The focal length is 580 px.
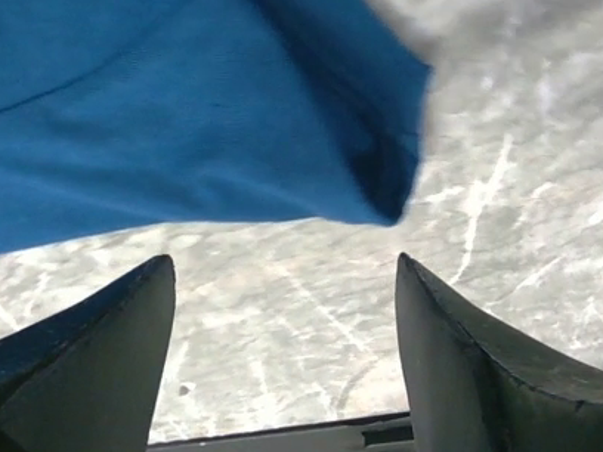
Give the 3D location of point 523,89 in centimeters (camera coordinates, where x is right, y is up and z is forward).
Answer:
(6.7, 4.1, 17.3)

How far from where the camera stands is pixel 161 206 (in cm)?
21.0

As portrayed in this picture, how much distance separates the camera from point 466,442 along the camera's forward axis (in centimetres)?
8.2

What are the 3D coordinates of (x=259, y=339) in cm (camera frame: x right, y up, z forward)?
(-2.2, -5.8, 30.1)

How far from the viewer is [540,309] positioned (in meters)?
0.262

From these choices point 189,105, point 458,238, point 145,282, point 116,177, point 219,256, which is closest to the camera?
point 145,282

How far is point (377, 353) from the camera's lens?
0.305m

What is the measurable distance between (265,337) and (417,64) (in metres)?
0.177

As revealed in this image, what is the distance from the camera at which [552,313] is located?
26.5cm

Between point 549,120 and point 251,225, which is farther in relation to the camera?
point 251,225

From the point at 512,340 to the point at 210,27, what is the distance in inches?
4.55

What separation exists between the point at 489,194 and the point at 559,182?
2.4 centimetres

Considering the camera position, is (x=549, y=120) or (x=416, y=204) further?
(x=416, y=204)

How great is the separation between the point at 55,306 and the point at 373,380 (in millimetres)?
173

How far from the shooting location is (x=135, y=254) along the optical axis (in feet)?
0.832

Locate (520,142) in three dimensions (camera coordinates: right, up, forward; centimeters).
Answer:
(7.2, 2.8, 18.9)

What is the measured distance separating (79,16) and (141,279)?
83 millimetres

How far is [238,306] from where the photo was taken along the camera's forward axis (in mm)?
278

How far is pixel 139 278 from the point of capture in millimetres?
125

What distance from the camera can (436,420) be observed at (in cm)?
10.0

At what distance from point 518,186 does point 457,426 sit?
137 millimetres

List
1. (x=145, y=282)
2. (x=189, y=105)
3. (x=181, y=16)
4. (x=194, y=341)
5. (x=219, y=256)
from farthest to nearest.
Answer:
(x=194, y=341), (x=219, y=256), (x=189, y=105), (x=181, y=16), (x=145, y=282)

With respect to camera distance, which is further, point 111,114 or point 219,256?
point 219,256
